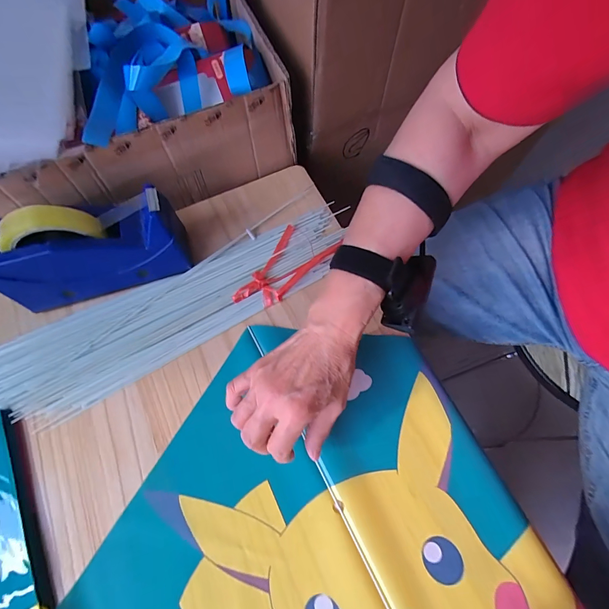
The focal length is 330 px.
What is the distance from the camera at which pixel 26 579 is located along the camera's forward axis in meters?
0.272

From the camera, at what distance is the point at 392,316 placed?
30.4 cm

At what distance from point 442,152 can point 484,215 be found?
0.218 metres

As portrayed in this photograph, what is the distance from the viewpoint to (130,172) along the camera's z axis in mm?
396

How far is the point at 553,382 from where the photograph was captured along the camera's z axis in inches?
18.23

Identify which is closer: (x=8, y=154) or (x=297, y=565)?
(x=297, y=565)

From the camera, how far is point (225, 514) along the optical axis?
0.307 m

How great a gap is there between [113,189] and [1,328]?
0.224m

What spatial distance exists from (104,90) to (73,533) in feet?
1.589

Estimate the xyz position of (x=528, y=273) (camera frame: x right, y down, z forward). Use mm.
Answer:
(254, -33, 403)

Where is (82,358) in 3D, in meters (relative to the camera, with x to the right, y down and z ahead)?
(-0.257, 0.063, 0.357)

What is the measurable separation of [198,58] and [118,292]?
31.4 cm

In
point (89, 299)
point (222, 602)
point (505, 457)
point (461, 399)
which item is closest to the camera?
point (222, 602)

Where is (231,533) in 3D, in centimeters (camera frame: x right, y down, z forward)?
(-7.2, 22.1, 30.2)

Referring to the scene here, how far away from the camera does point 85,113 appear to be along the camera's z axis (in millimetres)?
387

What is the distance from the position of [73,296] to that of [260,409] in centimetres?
27.9

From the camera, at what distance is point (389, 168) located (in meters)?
0.270

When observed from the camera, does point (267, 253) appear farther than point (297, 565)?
Yes

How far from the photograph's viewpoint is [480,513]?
0.318m

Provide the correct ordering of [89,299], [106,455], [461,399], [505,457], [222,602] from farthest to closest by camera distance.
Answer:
[461,399]
[505,457]
[89,299]
[106,455]
[222,602]

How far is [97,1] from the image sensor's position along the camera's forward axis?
21.56 inches

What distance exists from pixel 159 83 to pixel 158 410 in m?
0.394

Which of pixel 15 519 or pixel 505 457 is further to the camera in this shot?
pixel 505 457
